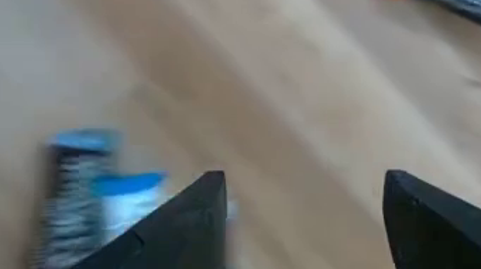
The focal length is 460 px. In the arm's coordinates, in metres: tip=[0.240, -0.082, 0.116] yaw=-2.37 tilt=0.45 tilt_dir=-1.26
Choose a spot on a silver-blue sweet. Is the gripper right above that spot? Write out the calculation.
Silver-blue sweet: at (90, 209)
Going straight down, the gripper lands at: (236, 155)
Error right in the image ≈ -0.069 m
Error up in the image ≈ -0.024 m
Image right, in the arm's axes = (cos(yaw), sin(yaw)) = (cos(-2.37), sin(-2.37)) = (-0.717, -0.697)
Image up, in the arm's axes = (-sin(yaw), cos(yaw)) = (0.697, -0.717)
Move = error right × image right + error up × image up = -0.069 × (-0.717, -0.697) + (-0.024) × (0.697, -0.717) = (0.033, 0.065) m
New position = tip + move = (0.240, -0.082) + (0.033, 0.065) = (0.273, -0.017) m
Length of the move = √(0.033² + 0.065²) = 0.073 m
Lined up (within 0.02 m)? 0.073 ≥ 0.02, so no
